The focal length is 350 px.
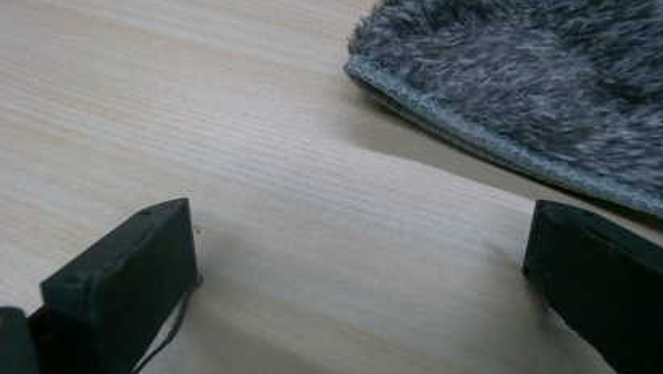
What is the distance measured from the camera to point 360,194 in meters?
0.108

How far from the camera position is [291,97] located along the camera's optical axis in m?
0.126

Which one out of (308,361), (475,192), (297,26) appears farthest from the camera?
(297,26)

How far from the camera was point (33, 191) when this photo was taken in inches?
4.26

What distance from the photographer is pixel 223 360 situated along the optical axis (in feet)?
0.284

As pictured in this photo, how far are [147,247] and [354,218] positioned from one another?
0.188 ft

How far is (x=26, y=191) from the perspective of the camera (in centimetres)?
10.8

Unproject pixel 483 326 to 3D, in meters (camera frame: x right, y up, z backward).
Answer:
(0.039, -0.036, -0.090)

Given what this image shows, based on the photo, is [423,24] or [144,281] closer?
[144,281]

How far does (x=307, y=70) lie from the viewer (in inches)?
5.22

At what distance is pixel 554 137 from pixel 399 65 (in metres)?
0.050

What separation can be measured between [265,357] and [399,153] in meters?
0.072

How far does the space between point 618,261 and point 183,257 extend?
85 mm

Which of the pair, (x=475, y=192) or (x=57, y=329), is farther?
(x=475, y=192)

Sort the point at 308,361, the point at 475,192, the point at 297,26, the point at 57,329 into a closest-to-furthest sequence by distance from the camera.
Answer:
the point at 57,329 → the point at 308,361 → the point at 475,192 → the point at 297,26

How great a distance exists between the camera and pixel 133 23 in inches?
5.71

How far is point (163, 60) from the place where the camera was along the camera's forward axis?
0.442ft

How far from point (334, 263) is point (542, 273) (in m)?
0.051

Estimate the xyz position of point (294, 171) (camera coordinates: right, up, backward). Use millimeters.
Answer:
(-12, 5, -112)

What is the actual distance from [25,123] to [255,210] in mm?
90

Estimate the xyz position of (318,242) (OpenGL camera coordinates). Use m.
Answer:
(-0.004, -0.016, -0.101)

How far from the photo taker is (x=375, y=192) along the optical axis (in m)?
0.108

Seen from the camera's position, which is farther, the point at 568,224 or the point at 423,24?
the point at 423,24
